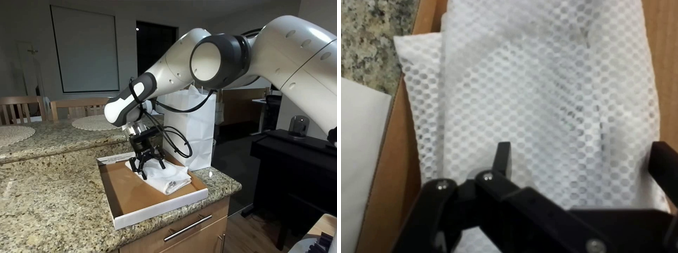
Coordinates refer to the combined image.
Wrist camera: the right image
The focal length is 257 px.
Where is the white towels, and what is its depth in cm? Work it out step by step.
Pixel: (546, 88)
Edge pixels: (411, 105), (658, 105)
Apparent size = 658 - 411 = 247 px
True size: about 15.9 cm
Depth = focal length * true size / apparent size = 257 * 15.9 / 247 = 16.5 cm
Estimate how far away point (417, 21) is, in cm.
17.8
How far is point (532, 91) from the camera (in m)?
0.163
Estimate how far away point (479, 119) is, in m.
0.163
